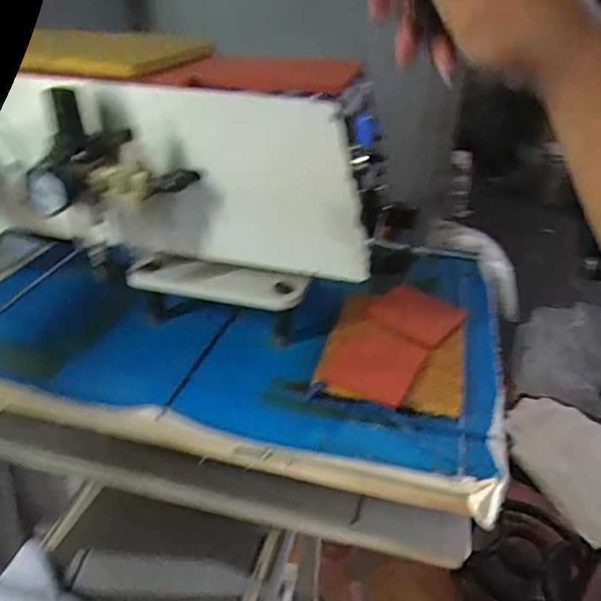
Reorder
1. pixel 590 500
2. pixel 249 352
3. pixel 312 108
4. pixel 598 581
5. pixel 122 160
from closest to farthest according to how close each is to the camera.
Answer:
1. pixel 312 108
2. pixel 122 160
3. pixel 249 352
4. pixel 590 500
5. pixel 598 581

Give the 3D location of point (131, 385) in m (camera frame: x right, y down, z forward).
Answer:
(-0.193, 0.097, 0.583)

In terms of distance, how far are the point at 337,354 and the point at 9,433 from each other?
0.416 meters

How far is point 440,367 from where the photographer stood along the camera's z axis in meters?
0.510

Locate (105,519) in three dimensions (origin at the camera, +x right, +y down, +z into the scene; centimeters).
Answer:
(-25.7, 29.0, 67.6)

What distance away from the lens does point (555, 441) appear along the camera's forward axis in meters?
1.191

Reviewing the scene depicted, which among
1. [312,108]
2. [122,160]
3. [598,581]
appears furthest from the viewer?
[598,581]

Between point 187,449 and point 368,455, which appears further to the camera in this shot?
point 187,449

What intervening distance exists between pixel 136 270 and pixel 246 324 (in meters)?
0.127

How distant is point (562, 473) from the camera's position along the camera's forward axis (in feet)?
3.669

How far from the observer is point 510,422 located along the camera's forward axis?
1.197 m

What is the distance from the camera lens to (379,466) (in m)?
0.434

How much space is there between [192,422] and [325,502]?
175mm

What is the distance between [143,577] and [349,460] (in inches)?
11.08

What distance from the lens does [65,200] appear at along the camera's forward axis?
431 millimetres

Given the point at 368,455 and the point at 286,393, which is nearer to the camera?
the point at 368,455

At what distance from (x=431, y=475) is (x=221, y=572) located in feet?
0.906

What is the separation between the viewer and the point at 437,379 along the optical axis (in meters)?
0.497

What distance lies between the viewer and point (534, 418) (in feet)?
4.056

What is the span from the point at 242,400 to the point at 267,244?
0.494 ft

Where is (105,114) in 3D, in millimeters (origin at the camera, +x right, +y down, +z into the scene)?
(-175, -167, 458)

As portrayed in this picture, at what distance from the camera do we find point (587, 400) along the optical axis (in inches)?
76.33

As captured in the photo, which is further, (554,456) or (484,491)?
(554,456)
